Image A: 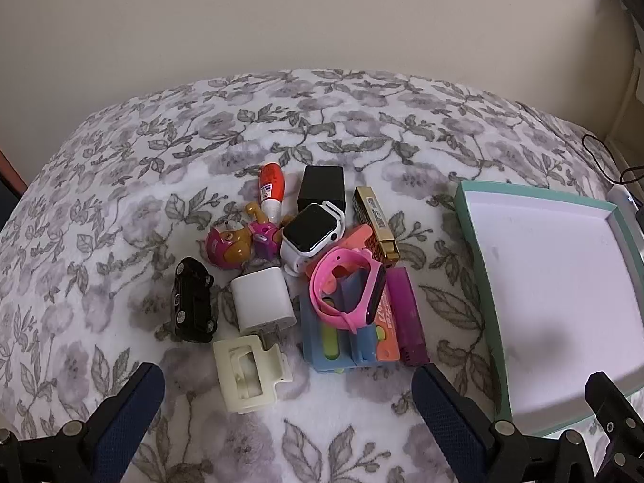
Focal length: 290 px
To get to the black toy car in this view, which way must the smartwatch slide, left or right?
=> left
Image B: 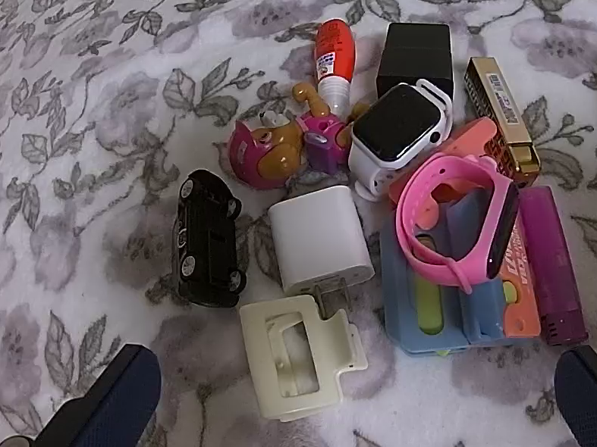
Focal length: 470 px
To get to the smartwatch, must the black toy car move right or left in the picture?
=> right
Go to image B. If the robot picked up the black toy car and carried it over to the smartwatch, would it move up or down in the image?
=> up
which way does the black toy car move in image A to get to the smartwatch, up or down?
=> up
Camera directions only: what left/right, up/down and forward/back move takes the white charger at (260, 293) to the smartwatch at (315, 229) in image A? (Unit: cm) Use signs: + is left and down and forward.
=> [-4.1, -4.7, -0.5]
